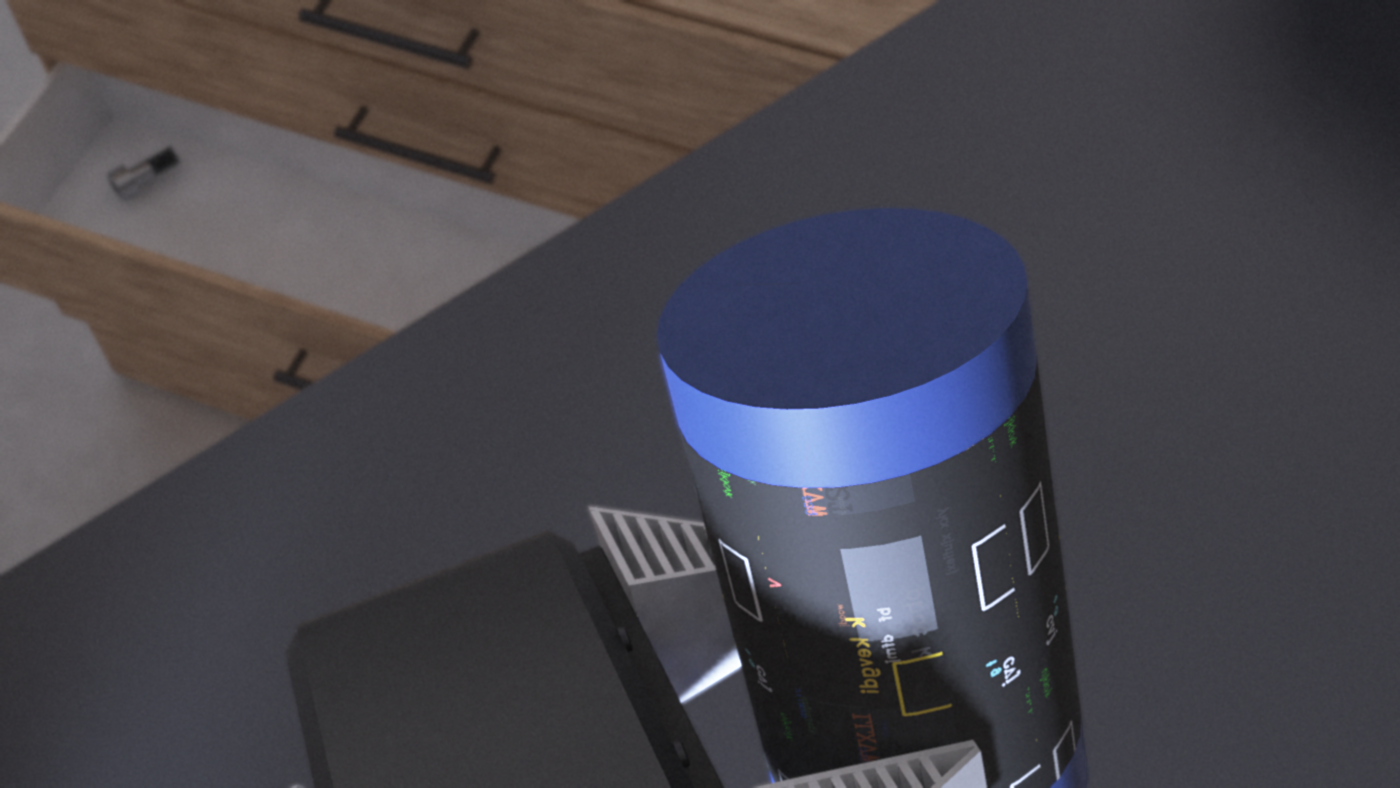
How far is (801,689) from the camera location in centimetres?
31.0

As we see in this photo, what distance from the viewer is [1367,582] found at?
28.76 inches

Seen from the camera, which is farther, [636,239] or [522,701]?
[636,239]

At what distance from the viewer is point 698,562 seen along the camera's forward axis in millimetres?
363

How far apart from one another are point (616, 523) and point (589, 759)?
7.5 centimetres

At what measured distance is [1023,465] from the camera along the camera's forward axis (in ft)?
0.958

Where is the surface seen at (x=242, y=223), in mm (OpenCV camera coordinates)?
(-429, -160, 1685)

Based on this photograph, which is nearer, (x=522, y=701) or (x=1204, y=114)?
(x=522, y=701)

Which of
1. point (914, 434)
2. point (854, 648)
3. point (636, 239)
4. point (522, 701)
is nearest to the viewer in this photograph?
point (914, 434)

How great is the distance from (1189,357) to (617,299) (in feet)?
0.841

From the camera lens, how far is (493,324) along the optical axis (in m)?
0.814

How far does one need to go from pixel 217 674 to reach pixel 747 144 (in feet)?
1.147

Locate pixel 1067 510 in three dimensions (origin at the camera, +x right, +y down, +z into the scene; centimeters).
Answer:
(15.4, 4.9, 75.3)

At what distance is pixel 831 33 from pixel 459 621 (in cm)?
96.4

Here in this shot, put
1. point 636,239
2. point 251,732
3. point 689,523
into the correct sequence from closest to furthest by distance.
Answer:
point 689,523
point 251,732
point 636,239

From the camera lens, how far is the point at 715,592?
0.356m

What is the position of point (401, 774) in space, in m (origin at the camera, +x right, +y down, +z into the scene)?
(-0.052, 0.066, 0.311)

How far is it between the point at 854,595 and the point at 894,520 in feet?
0.054

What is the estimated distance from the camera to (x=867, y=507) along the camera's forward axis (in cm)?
28.1

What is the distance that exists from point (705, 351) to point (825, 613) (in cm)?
4.7

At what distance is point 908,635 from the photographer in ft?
0.969

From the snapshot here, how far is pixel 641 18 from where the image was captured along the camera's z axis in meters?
1.274
